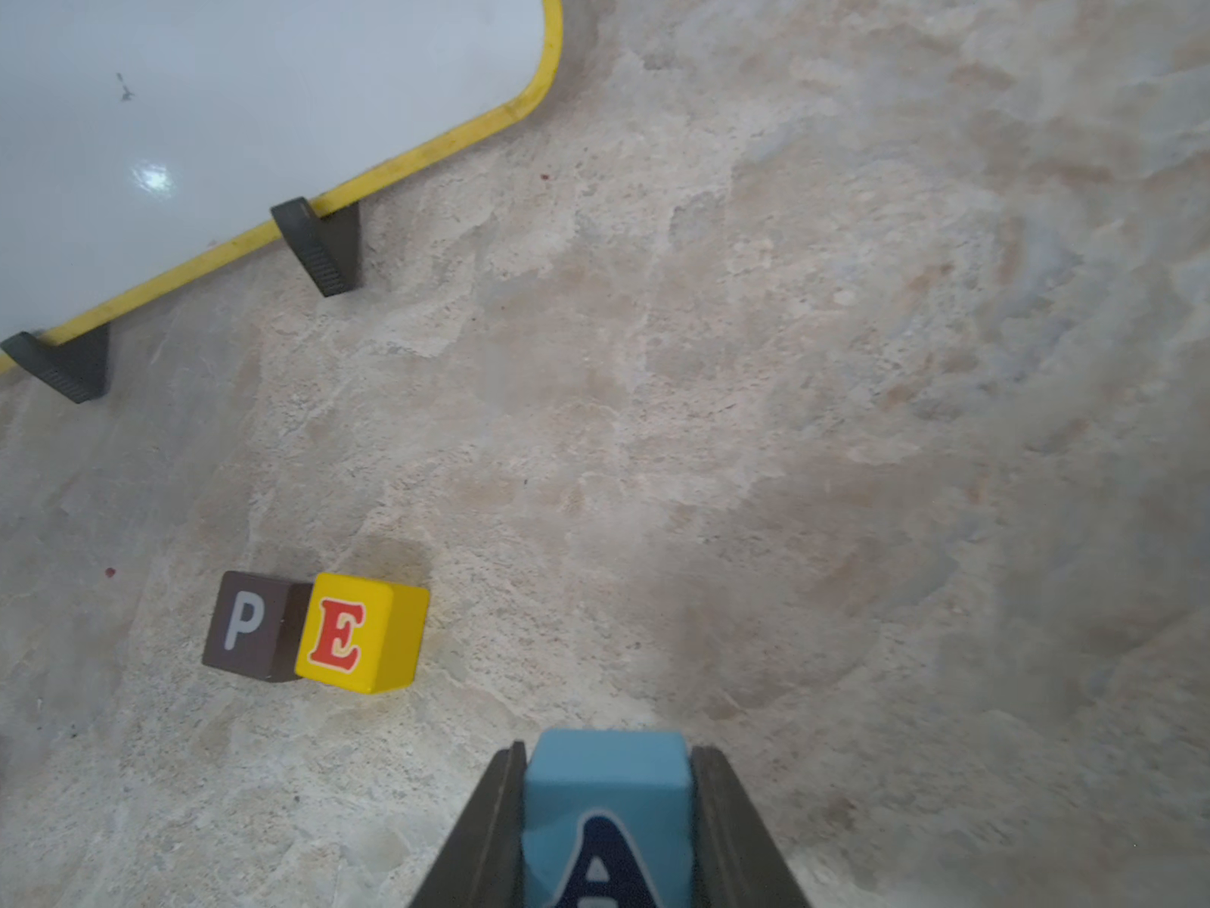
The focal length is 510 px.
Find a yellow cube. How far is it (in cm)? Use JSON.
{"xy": [366, 616], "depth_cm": 15.5}
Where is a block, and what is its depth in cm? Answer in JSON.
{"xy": [608, 853], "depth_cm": 7.2}
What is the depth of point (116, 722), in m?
0.20
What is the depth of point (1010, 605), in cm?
12.7
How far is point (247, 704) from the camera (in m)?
0.18
